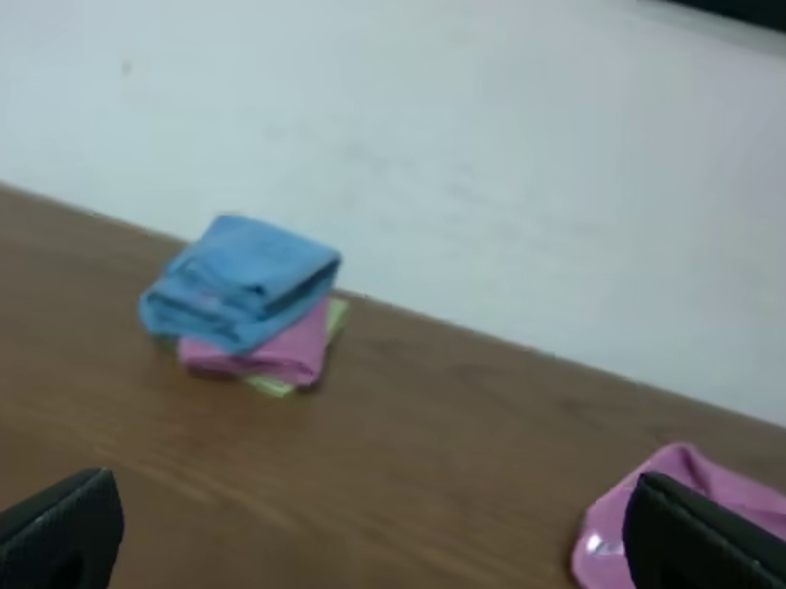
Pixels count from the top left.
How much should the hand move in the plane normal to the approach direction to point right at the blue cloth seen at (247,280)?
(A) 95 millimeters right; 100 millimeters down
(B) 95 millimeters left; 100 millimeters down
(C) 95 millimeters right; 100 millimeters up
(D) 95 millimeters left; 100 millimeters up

B

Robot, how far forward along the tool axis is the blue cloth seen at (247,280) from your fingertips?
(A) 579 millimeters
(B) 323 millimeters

B

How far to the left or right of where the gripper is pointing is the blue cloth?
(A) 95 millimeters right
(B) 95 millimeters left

B

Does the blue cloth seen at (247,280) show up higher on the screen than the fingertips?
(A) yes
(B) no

A

